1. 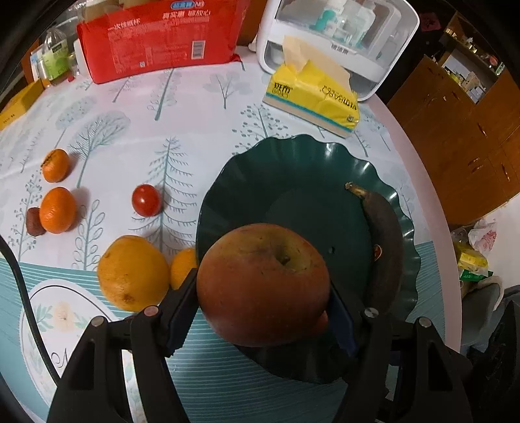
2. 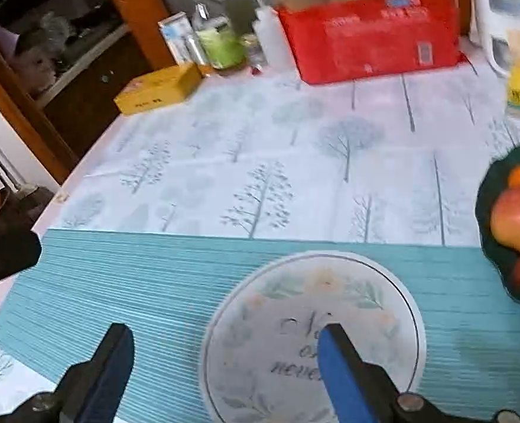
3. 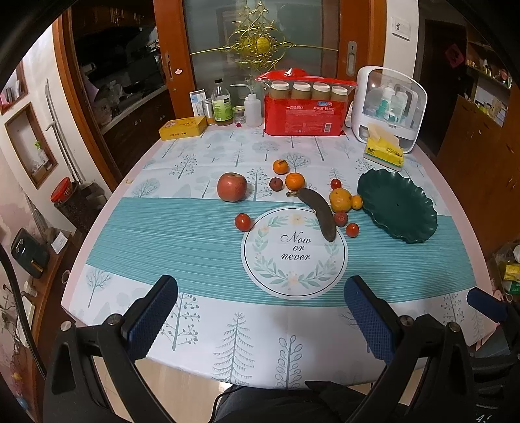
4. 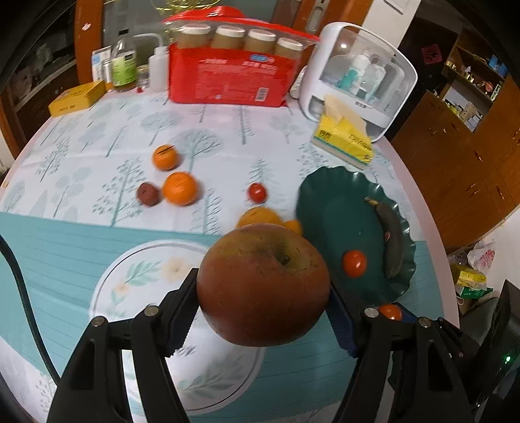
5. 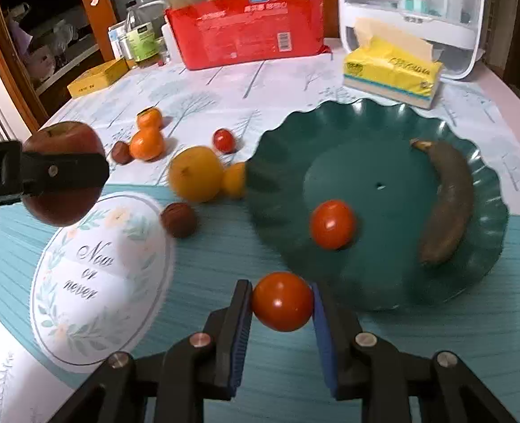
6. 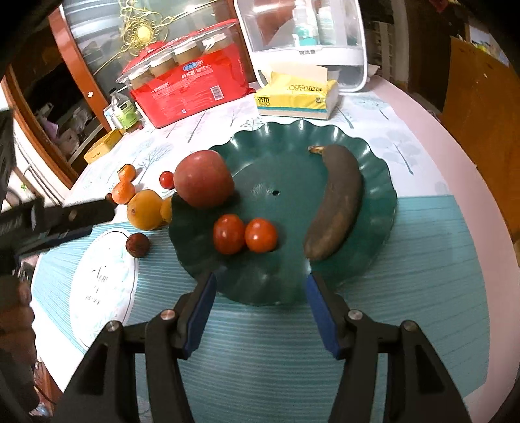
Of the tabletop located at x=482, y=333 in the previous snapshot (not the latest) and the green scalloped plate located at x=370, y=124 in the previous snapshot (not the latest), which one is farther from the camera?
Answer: The green scalloped plate.
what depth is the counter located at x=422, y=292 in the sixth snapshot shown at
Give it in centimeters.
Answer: ~12.2 cm.
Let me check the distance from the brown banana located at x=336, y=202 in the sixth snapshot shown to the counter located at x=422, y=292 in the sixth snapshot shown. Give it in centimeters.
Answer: ~11.5 cm.
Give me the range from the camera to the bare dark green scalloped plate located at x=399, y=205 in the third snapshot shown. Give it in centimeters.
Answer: ~41.4 cm.
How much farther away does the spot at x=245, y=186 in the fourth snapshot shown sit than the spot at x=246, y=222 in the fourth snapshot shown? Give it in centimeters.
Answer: ~7.8 cm.
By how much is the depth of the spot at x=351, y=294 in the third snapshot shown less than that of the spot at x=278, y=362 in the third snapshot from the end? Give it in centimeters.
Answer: 7.8 cm.
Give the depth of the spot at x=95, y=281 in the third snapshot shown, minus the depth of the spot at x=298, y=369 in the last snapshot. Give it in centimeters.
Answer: 20.4 cm.
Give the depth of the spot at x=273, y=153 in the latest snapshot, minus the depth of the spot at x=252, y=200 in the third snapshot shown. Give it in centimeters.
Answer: -19.6 cm.
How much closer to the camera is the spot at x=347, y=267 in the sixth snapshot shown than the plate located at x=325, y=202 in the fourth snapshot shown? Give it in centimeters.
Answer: 16.8 cm.
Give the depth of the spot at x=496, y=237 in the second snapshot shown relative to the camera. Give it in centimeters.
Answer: ~27.1 cm.
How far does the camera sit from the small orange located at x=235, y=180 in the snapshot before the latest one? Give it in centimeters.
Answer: ~23.7 cm.
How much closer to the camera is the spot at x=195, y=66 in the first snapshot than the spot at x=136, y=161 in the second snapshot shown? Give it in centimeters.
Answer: 34.0 cm.
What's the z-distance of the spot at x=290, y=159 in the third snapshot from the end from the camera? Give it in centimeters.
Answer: ~35.0 cm.
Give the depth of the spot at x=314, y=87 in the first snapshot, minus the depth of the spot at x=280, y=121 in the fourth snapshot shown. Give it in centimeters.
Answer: -20.4 cm.
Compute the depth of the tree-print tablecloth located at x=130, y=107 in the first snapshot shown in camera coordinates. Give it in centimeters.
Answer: ~20.4 cm.
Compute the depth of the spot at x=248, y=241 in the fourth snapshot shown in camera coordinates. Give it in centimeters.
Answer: ~8.5 cm.
